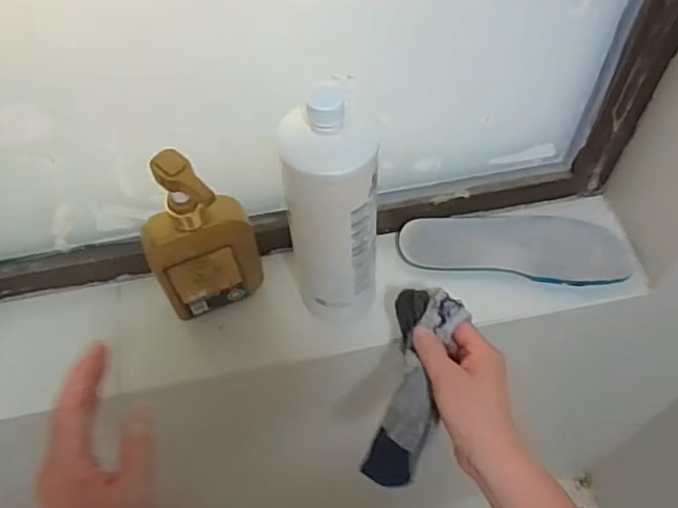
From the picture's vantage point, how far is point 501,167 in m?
0.633

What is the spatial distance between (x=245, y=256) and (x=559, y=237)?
339 millimetres

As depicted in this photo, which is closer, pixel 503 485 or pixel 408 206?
pixel 503 485

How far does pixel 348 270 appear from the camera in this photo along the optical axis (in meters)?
0.514

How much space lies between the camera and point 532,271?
0.641 meters

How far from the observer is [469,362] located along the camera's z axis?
0.488 metres

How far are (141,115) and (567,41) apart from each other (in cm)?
37.1

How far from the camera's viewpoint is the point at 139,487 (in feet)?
1.247

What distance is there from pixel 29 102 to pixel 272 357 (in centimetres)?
31.8

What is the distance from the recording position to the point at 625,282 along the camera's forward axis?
605mm

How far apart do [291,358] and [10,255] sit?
0.296m

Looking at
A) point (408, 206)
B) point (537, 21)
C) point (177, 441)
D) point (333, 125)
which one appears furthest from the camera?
point (177, 441)

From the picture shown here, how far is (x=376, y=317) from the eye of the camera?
61.3cm

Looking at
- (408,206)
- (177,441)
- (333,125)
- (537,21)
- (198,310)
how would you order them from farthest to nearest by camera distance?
(177,441), (408,206), (198,310), (537,21), (333,125)

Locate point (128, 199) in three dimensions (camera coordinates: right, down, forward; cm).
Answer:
(-19.9, -5.1, 56.4)

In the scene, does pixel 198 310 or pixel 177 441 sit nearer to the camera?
pixel 198 310

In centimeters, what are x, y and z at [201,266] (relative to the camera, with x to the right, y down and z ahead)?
(-12.2, 1.2, 53.4)

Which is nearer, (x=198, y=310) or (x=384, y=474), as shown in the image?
(x=384, y=474)

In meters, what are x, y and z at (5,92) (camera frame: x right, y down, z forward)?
(-0.261, -0.126, 0.469)

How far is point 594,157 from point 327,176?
0.347 metres

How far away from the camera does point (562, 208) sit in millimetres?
659

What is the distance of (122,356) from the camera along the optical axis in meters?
0.575

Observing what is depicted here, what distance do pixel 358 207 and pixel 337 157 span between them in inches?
1.82
